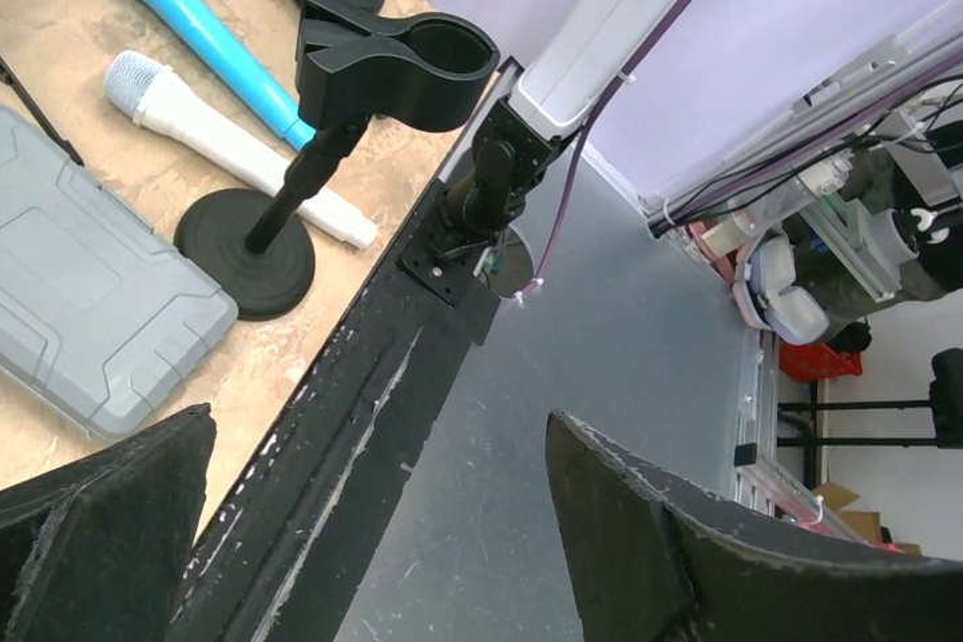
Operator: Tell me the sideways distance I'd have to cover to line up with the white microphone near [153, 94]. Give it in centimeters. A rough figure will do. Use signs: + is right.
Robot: -18
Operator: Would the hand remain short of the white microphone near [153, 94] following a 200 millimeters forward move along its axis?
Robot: yes
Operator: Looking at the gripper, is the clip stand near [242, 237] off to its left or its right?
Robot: left
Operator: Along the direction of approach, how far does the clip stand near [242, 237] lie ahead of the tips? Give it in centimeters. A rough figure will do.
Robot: 26
